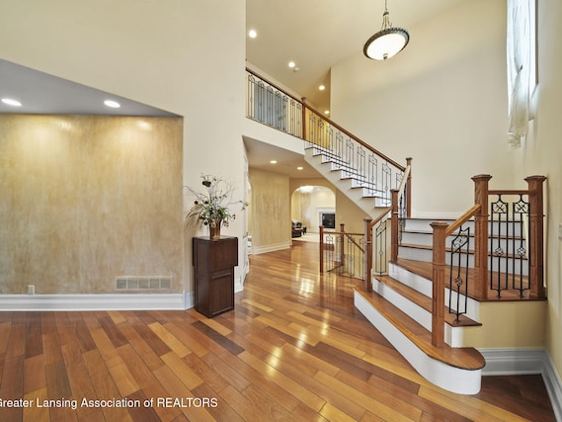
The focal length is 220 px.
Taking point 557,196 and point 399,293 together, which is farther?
point 399,293

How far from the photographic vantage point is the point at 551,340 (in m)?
1.82

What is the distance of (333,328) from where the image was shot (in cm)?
263

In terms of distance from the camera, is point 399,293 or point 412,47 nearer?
point 399,293

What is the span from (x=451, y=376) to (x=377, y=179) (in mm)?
4710

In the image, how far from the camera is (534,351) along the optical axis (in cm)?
197

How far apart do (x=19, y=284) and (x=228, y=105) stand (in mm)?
3993

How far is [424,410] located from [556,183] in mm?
2048

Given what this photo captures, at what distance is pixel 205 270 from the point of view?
2930mm

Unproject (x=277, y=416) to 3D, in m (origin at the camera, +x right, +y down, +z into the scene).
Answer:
(-0.03, 1.41, 1.48)

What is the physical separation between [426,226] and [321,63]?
18.7ft

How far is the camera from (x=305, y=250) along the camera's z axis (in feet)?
25.8

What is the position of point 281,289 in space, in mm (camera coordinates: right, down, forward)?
(-4, 1419, 3949)

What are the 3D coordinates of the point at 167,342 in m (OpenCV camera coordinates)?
(-1.23, 1.41, 2.32)

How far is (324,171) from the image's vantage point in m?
5.35

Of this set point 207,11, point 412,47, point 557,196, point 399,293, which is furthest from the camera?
point 412,47

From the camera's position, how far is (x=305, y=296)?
11.8 feet

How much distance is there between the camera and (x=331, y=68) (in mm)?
6722

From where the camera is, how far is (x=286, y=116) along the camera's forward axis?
5793 mm

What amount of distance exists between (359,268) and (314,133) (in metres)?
4.09

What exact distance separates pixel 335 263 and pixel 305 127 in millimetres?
3717

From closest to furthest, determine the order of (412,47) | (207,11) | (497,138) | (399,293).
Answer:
(399,293) < (207,11) < (497,138) < (412,47)

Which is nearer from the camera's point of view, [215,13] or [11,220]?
[11,220]
